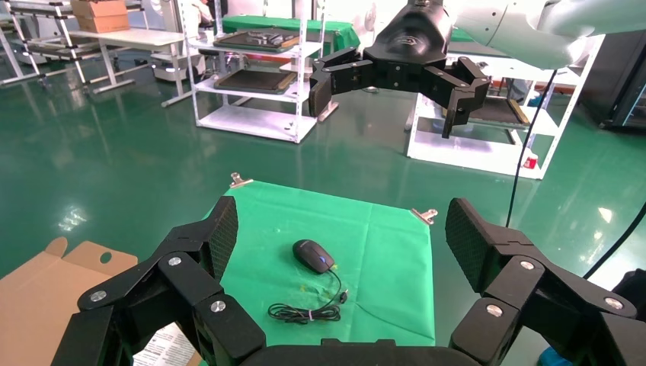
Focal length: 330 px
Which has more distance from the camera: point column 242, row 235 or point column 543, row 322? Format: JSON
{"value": "point column 242, row 235"}
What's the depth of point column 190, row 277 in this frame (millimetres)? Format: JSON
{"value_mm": 97}
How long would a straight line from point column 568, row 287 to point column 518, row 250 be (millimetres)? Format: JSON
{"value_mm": 20}
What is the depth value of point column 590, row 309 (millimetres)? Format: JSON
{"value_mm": 91}
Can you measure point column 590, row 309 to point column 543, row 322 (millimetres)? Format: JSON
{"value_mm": 15}
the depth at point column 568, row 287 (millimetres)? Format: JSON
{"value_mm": 98}
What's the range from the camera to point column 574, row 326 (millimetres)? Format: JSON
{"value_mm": 95}
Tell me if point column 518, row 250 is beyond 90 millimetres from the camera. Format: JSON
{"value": true}
